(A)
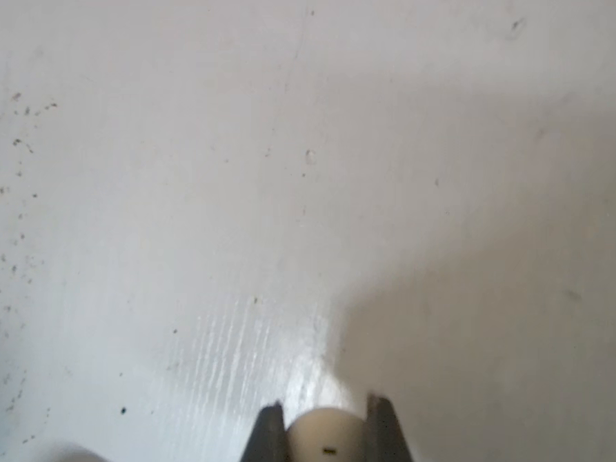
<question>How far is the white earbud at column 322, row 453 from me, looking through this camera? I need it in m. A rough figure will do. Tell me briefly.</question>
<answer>Roughly 0.10 meters.</answer>
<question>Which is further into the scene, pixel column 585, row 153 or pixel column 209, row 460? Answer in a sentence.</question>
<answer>Pixel column 209, row 460 is deeper.</answer>
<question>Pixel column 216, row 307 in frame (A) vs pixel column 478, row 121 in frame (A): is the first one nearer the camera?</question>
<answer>No</answer>
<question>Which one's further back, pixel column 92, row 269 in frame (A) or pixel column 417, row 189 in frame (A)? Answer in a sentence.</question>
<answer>Pixel column 92, row 269 in frame (A) is further.</answer>
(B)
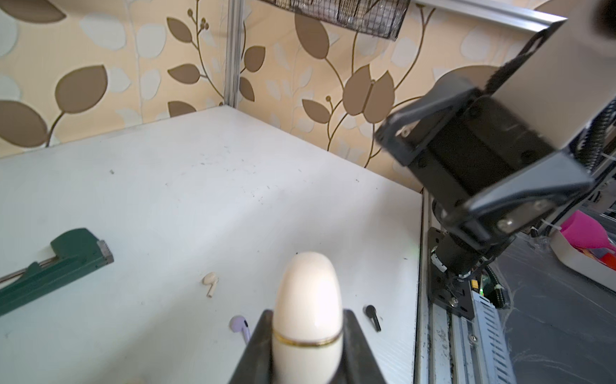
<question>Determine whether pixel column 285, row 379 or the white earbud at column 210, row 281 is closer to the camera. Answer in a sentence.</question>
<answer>I'd say pixel column 285, row 379.</answer>
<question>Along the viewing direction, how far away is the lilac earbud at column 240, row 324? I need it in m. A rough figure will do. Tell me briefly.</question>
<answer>About 0.28 meters from the camera.</answer>
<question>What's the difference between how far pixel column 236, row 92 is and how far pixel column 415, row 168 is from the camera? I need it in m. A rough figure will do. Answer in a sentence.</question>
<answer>The gap is 0.65 meters.</answer>
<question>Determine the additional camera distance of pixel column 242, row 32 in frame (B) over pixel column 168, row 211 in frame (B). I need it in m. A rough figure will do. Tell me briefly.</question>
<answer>0.37 meters farther.</answer>
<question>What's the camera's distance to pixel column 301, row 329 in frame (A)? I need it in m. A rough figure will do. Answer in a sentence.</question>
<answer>It's roughly 0.12 meters from the lens.</answer>
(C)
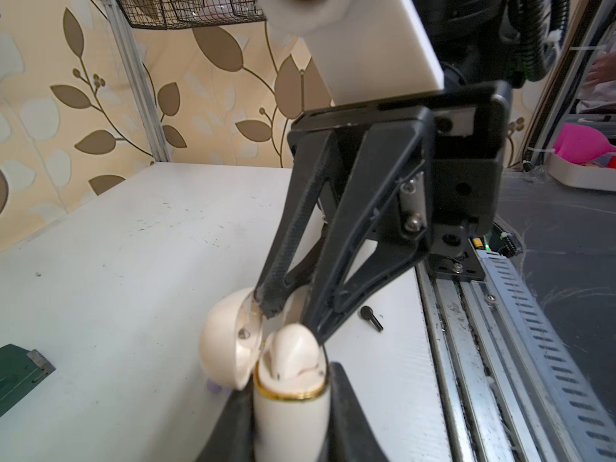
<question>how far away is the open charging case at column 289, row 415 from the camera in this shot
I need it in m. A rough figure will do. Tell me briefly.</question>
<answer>Depth: 0.07 meters.</answer>
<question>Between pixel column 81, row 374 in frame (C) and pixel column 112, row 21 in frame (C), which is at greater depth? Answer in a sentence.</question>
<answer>I'd go with pixel column 112, row 21 in frame (C).</answer>
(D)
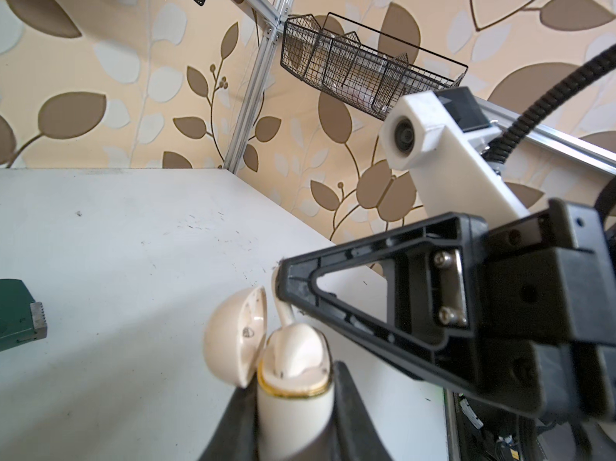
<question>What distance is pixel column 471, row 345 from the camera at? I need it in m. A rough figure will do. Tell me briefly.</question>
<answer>0.11 meters or so.</answer>
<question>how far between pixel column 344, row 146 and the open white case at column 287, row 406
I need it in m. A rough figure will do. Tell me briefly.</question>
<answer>Around 0.69 meters, point to point.</answer>
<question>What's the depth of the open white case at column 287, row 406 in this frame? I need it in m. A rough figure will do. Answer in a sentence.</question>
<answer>It's roughly 0.07 meters from the lens.</answer>
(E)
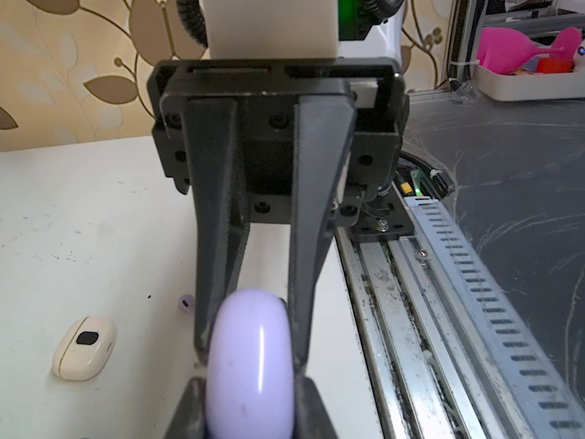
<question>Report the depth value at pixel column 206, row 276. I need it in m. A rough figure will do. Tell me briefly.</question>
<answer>0.11 meters.</answer>
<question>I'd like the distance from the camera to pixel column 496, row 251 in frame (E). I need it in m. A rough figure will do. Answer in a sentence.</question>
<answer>Its depth is about 0.37 meters.</answer>
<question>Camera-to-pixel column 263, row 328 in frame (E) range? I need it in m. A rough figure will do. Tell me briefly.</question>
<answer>Depth: 0.09 meters.</answer>
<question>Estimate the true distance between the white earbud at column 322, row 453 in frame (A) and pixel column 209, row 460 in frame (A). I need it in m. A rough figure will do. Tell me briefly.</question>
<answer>Roughly 0.04 meters.</answer>
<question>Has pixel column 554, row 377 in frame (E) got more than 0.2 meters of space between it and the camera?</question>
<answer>Yes</answer>
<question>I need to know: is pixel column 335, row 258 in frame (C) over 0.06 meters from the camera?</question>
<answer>Yes</answer>
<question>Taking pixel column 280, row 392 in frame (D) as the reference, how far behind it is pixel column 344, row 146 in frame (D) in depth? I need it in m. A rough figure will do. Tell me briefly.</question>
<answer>0.63 meters.</answer>
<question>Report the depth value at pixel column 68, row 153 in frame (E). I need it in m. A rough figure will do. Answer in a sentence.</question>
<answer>The camera is 0.63 meters from pixel column 68, row 153 in frame (E).</answer>
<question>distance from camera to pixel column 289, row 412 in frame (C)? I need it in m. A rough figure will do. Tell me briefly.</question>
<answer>Close to 0.07 meters.</answer>
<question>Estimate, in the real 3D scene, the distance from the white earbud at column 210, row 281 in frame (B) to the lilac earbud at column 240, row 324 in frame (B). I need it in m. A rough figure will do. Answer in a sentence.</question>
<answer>It's about 0.07 meters.</answer>
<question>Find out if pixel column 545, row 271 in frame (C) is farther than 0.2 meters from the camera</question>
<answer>Yes</answer>
